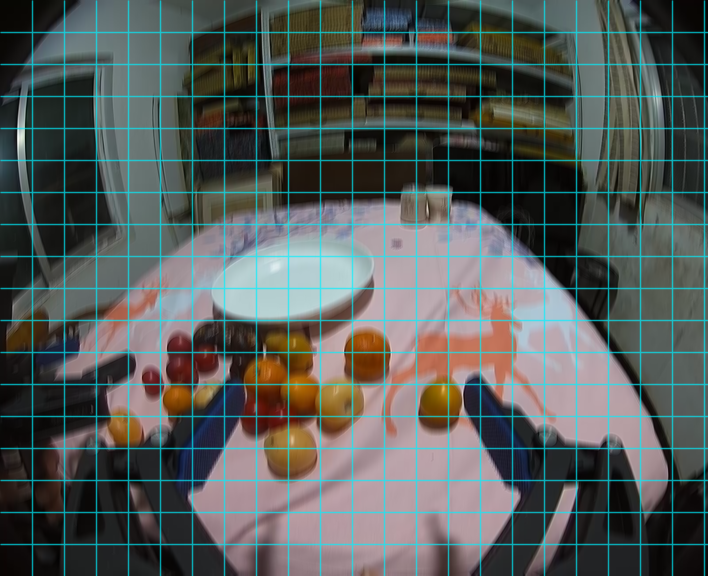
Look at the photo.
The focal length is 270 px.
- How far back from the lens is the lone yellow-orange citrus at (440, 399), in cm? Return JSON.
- {"value_cm": 21.3}
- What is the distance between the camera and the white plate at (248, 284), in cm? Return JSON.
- {"value_cm": 44.0}
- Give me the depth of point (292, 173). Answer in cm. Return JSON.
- {"value_cm": 145.1}
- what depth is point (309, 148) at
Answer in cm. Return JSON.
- {"value_cm": 142.0}
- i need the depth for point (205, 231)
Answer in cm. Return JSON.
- {"value_cm": 74.9}
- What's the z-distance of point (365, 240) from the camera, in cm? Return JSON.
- {"value_cm": 58.3}
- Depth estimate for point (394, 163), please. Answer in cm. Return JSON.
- {"value_cm": 137.6}
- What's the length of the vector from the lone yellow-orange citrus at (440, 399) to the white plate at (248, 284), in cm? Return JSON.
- {"value_cm": 36.0}
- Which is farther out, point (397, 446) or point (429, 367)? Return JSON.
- {"value": "point (429, 367)"}
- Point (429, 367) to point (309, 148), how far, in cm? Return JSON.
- {"value_cm": 155.0}
